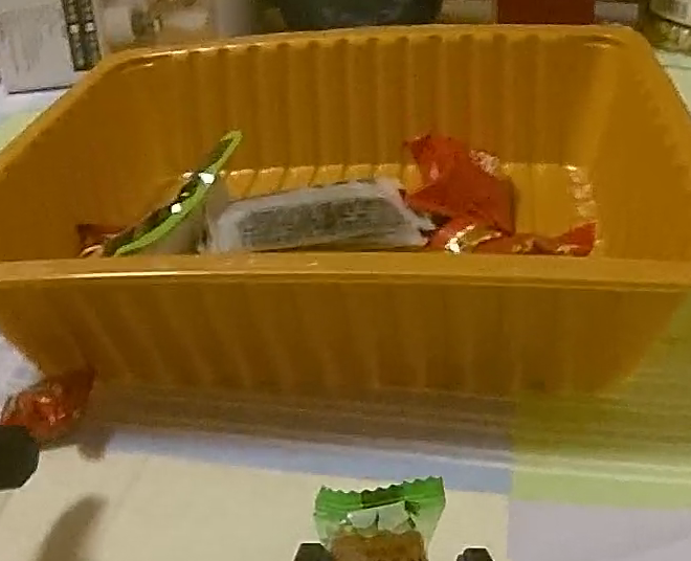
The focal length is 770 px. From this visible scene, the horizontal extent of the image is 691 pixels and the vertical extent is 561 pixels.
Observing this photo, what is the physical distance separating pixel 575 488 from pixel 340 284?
90mm

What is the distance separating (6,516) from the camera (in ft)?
0.747

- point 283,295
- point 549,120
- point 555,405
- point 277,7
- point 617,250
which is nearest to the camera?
point 283,295

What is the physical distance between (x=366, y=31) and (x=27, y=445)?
0.255 metres

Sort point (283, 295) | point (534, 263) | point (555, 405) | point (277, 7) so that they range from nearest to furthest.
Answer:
point (534, 263) → point (283, 295) → point (555, 405) → point (277, 7)

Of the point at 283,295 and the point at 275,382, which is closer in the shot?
the point at 283,295

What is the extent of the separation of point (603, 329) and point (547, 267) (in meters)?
0.035

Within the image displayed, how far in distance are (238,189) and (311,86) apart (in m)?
0.062

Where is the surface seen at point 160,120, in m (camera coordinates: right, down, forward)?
(-0.096, -0.084, 0.396)

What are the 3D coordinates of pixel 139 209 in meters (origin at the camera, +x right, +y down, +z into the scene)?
(-0.101, -0.036, 0.378)

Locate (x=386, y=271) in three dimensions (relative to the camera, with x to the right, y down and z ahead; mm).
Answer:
(10, -2, 198)

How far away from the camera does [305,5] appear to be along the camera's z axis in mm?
522

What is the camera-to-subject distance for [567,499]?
21.1 cm

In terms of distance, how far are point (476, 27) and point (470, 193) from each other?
0.095m

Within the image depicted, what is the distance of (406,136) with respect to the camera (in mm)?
379

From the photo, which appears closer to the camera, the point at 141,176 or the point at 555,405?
the point at 555,405

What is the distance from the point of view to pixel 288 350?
24.1 cm

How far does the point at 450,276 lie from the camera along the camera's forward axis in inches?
7.69

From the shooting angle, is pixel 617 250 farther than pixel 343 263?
Yes

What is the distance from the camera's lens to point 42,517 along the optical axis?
226mm

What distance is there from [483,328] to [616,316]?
38mm

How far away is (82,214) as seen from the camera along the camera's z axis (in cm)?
33.6

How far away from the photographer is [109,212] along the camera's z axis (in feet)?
1.172
